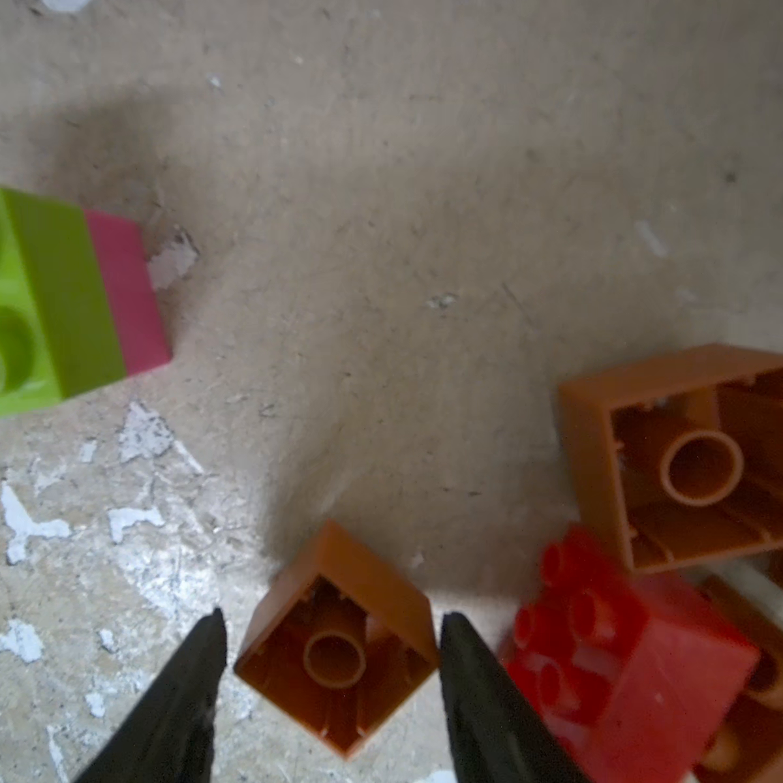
how far away is the orange-brown brick at (335, 651) from the camera in this shot
Answer in centimeters.
9.7 centimeters.
What's the sideways correction so the jaws line up with the red brick at (626, 656) (centimeters)?
5.2 centimeters right.
Shift the hand to face the orange-brown brick at (335, 651): how much over and up or down (centimeters)?
0.1 centimeters right and 0.3 centimeters down.
